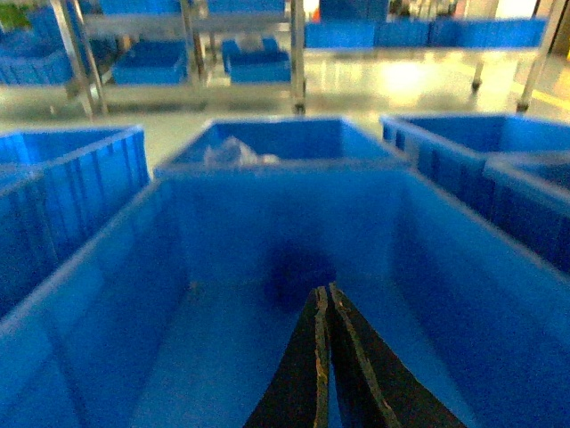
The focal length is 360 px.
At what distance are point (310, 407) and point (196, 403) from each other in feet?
1.034

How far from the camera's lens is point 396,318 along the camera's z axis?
1.384ft

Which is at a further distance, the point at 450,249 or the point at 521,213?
the point at 521,213

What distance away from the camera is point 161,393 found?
13.51 inches

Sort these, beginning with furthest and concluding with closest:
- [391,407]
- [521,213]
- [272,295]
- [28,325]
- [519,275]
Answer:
[272,295] > [521,213] > [519,275] > [28,325] > [391,407]

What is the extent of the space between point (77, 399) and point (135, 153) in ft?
2.256

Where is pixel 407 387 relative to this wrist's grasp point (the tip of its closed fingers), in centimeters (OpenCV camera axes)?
(1.3, 0.8, -3.4)

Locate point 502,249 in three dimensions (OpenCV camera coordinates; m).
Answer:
(0.150, 0.019, 0.256)

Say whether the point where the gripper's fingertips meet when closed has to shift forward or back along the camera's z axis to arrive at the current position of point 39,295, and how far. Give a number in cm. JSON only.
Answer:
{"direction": "forward", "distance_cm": 10.8}

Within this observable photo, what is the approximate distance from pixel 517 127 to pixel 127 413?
97.7 cm

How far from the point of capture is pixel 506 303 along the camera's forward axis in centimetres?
25.3

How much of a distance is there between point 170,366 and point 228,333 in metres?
0.071

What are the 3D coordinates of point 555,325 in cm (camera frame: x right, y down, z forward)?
(15.3, 5.9, 20.9)

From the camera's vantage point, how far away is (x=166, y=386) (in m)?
0.351

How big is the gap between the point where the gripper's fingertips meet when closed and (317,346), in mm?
25

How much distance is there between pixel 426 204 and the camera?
381 millimetres

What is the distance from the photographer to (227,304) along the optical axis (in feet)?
1.515

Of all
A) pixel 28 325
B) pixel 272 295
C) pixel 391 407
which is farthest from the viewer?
pixel 272 295

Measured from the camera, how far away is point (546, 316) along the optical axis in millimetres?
216

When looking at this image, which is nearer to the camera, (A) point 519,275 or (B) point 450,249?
(A) point 519,275

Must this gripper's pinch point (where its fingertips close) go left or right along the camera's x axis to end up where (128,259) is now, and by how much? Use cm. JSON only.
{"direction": "left", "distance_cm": 15.4}

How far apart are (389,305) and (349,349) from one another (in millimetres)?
384

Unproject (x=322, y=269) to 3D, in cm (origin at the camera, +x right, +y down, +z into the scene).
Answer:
(3.8, 5.8, 45.0)

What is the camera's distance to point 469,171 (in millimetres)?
501

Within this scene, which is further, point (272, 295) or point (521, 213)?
point (272, 295)

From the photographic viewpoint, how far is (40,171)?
0.480 metres

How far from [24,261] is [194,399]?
0.914 feet
